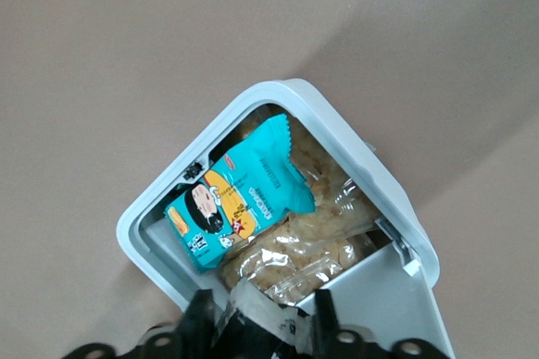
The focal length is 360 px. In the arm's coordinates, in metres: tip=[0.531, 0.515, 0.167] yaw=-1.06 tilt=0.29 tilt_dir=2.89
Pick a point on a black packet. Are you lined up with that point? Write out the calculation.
Black packet: at (266, 355)
Going straight down, the gripper lands at: (263, 306)
Error right in the image ≈ 0.011 m
Error up in the image ≈ 0.008 m (measured in the arm's xy plane; from this camera angle, the point appears below the landing spot)
Image right, in the arm's axes = (cos(yaw), sin(yaw)) = (cos(-1.06), sin(-1.06)) = (0.489, -0.872)
Image up, in the arm's axes = (-sin(yaw), cos(yaw)) = (0.872, 0.489)
Move = error right · image right + error up · image up = 0.011 · (0.489, -0.872) + 0.008 · (0.872, 0.489) = (0.012, -0.006) m
Target = tip + move = (0.531, 0.515) + (0.012, -0.006) = (0.543, 0.509) m
Length of the move = √(0.012² + (-0.006)²) = 0.013 m
Lined up (within 0.02 m)? 0.013 < 0.02, so yes
